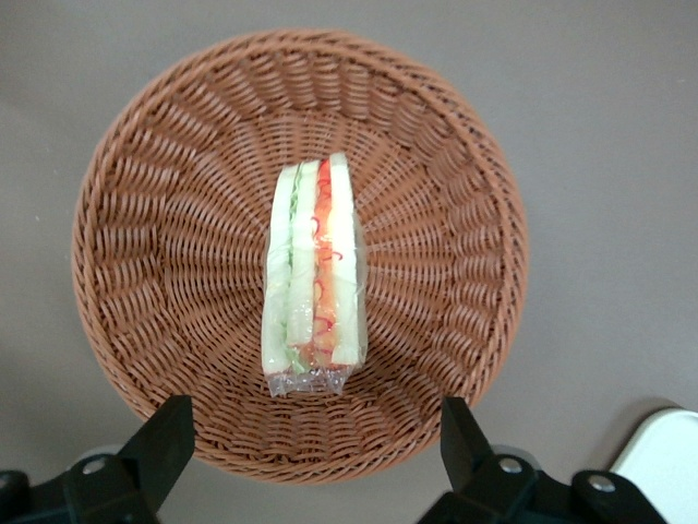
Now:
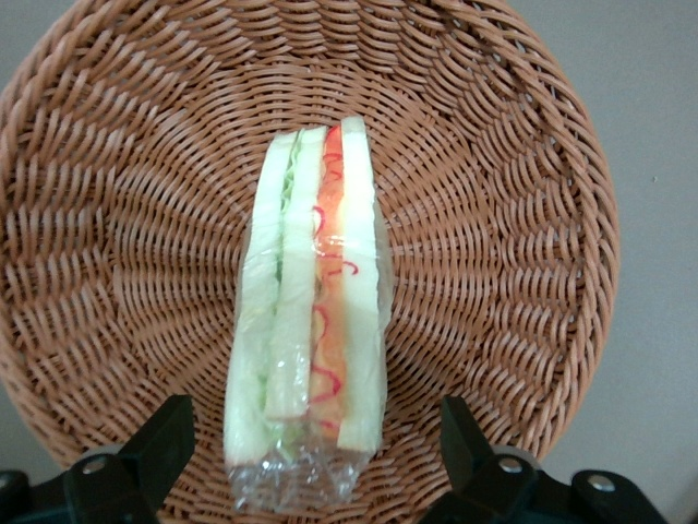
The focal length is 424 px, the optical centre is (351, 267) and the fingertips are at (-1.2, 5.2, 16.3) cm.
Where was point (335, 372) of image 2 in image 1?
[328, 318]
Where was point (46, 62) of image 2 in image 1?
[127, 127]
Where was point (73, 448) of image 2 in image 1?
[145, 399]
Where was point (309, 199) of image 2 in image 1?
[308, 212]
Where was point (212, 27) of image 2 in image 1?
[236, 95]
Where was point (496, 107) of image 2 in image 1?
[439, 142]
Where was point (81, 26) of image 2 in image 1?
[150, 102]
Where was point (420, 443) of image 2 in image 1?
[399, 393]
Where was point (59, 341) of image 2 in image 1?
[130, 323]
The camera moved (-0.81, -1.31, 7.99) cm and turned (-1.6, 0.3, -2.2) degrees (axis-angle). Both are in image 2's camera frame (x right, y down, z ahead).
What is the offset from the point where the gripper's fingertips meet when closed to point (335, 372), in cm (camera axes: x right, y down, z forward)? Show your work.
Same point in image 1: (328, 318)
Lens distortion: small
Without the rotation = (328, 318) rotated by (1.6, -0.3, 2.2) degrees = (324, 305)
Shift in y = 305 - 372 = -67 px
Pixels from centre = 305 - 267 = 38 px
Depth = (focal length * move down - pixels from centre * move ahead) / shift = (424 * (-1.31) - 38 * 7.99) / (-67) = (-555.44 - 303.62) / (-67) = -859.06 / (-67) = 12.8 cm
Right of the camera = (x - centre x) * depth / focal length = (335 - 351) * 12.8 / 424 = -0.5 cm
Down from the camera = (y - centre y) * depth / focal length = (372 - 267) * 12.8 / 424 = 3.2 cm
Offset = (right, down, depth) - fingertips = (-0.5, 3.2, 12.8) - (-1.2, 5.2, 16.3) = (0.7, -2.0, -3.5) cm
Between the fingers? no
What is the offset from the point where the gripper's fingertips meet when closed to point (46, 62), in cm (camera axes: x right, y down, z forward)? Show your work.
Same point in image 1: (127, 127)
Lens distortion: small
Without the rotation = (127, 127) rotated by (1.6, -0.3, 2.2) degrees = (128, 105)
Shift in x = 128 - 46 = 82 px
Pixels from centre = 128 - 351 = -223 px
Depth = (focal length * move right - pixels from centre * move ahead) / shift = (424 * (-0.81) - (-223) * 7.99) / 82 = (-343.44 - (-1781.77)) / 82 = 1438.33 / 82 = 17.5 cm
Right of the camera: about -12.7 cm
Down from the camera: about -8.6 cm
Offset = (right, down, depth) - fingertips = (-12.7, -8.6, 17.5) - (-1.2, 5.2, 16.3) = (-11.5, -13.8, 1.2) cm
Between the fingers? no
